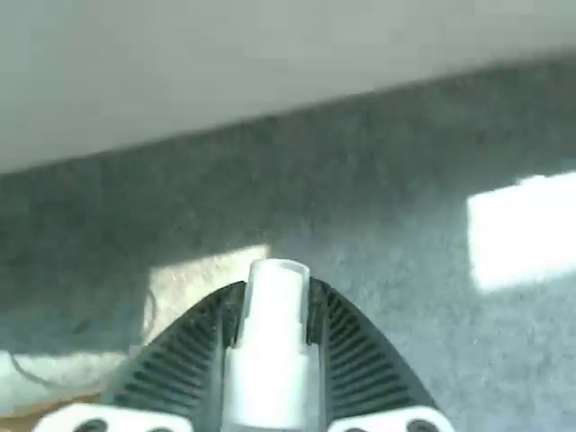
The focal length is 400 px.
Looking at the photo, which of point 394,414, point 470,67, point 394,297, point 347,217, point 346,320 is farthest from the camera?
point 470,67

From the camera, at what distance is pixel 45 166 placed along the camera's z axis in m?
0.301

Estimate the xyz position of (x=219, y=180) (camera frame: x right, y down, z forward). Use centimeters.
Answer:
(-5.6, -2.6, 28.6)

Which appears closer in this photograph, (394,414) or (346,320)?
(394,414)

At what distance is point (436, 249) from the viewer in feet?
0.835

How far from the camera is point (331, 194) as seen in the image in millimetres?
275

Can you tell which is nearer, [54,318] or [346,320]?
[346,320]

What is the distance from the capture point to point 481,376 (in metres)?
0.225

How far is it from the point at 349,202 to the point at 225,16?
0.134 metres

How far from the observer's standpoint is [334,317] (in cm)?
11.1

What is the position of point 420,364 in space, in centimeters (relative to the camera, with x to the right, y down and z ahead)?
(6.9, 8.4, 23.0)

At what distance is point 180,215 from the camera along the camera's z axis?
0.913ft

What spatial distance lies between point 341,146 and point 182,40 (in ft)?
0.404

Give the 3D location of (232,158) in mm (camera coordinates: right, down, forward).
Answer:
(-47, -42, 292)

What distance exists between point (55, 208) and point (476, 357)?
0.953 ft

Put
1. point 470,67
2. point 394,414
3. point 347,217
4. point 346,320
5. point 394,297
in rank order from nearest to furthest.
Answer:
point 394,414 → point 346,320 → point 394,297 → point 347,217 → point 470,67

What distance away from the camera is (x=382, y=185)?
275 millimetres

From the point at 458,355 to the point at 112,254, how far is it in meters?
0.224

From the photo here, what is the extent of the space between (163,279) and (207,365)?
18.3 centimetres

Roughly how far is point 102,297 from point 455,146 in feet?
0.839

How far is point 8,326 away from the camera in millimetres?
257

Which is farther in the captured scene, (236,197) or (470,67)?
(470,67)

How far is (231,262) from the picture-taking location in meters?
0.262
